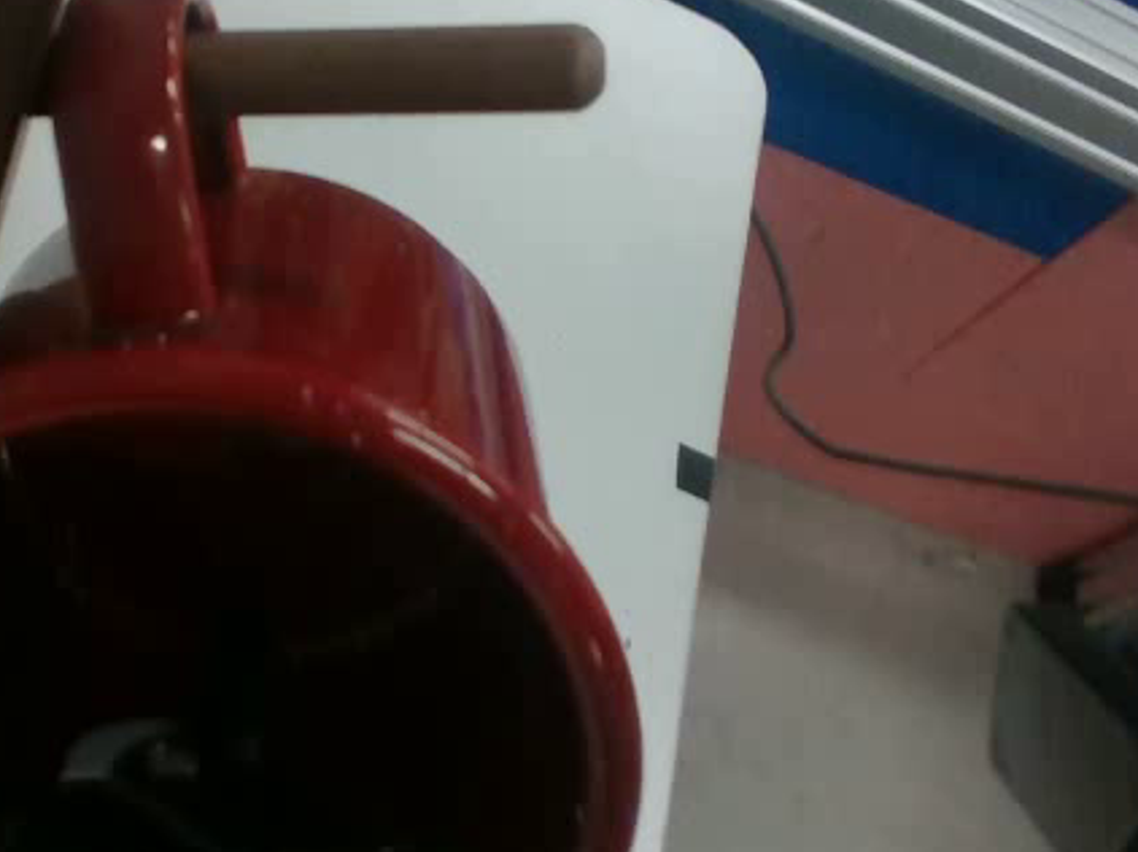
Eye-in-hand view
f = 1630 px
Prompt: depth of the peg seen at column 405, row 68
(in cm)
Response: 17.5 cm

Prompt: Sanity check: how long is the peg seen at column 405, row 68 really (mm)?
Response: 45 mm

